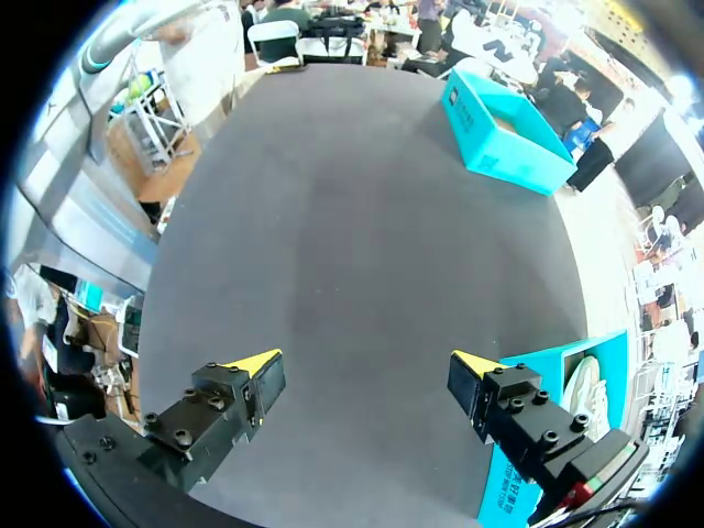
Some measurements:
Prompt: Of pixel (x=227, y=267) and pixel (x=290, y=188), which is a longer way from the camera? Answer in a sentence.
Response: Between pixel (x=227, y=267) and pixel (x=290, y=188), the one lying at greater depth is pixel (x=290, y=188).

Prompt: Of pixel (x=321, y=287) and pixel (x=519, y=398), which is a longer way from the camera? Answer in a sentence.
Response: Between pixel (x=321, y=287) and pixel (x=519, y=398), the one lying at greater depth is pixel (x=321, y=287).

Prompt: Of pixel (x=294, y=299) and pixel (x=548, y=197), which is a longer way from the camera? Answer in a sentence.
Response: Between pixel (x=294, y=299) and pixel (x=548, y=197), the one lying at greater depth is pixel (x=548, y=197).

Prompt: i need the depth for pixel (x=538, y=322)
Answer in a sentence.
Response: The distance from the camera to pixel (x=538, y=322) comes out to 35.9 centimeters.

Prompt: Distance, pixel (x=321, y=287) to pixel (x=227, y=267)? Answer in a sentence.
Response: Measured point to point, pixel (x=321, y=287) and pixel (x=227, y=267) are 16.4 centimeters apart.

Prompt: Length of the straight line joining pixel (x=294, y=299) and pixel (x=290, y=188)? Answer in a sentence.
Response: As the crow flies, pixel (x=294, y=299) to pixel (x=290, y=188) is 20.8 centimeters.

